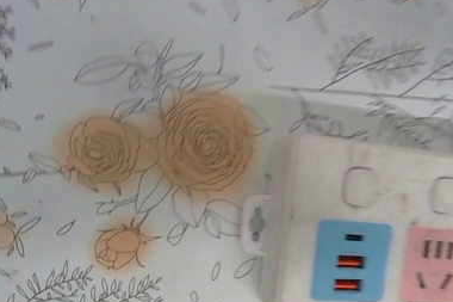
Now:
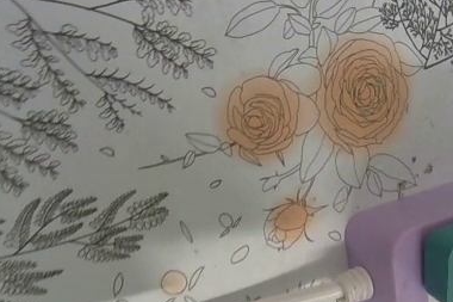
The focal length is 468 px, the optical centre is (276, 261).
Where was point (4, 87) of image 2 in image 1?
out of view
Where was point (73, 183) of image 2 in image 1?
out of view
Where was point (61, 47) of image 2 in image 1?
out of view
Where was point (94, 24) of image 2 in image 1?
out of view
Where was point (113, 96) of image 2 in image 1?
out of view
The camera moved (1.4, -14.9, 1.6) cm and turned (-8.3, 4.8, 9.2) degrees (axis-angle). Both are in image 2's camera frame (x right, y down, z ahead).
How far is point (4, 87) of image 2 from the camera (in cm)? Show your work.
Match in image 1: out of view, so can't triangulate
Depth by eye ≈ 12.9 cm
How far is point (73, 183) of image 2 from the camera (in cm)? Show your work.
Match in image 1: out of view, so can't triangulate
Depth by eye ≈ 14.3 cm
